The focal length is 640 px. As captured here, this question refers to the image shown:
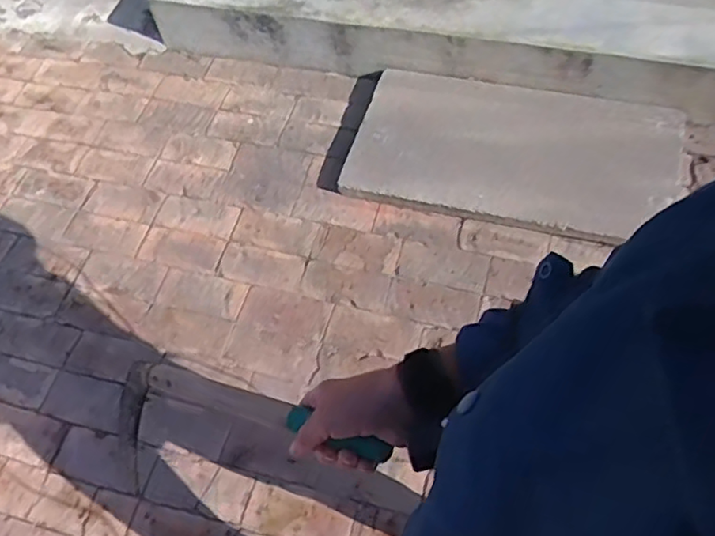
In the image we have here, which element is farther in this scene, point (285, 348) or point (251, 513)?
point (285, 348)

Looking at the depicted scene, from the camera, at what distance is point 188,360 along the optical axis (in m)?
1.609

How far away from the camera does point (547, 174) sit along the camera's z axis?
1796 millimetres

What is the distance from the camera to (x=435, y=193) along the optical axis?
5.759 ft

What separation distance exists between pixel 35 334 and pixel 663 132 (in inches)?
73.03

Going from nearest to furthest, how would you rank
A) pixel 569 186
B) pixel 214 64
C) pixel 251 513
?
pixel 251 513 < pixel 569 186 < pixel 214 64

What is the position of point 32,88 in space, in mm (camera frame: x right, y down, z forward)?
(-1112, -614, 2180)

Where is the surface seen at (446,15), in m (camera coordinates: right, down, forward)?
(0.277, -0.786, 1.981)

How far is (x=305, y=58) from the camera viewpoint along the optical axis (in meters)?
2.120

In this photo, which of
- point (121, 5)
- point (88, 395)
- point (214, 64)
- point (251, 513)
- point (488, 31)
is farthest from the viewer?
point (121, 5)

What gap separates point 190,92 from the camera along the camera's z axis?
6.802 ft

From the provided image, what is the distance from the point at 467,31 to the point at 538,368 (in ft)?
6.066

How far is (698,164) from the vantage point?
1849mm

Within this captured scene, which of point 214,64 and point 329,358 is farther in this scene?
point 214,64

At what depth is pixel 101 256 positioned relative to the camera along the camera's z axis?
5.844 feet

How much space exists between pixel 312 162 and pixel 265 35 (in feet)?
1.617

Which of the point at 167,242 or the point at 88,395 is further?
the point at 167,242

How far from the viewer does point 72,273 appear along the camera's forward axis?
5.761 ft

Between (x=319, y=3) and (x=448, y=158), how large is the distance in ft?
2.236

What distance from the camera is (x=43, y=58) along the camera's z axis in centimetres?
225.3

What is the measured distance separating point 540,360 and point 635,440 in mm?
67

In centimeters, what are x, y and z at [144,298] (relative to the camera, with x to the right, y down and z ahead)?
(-57.3, 8.2, 171.2)

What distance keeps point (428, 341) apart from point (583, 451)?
136.7 centimetres
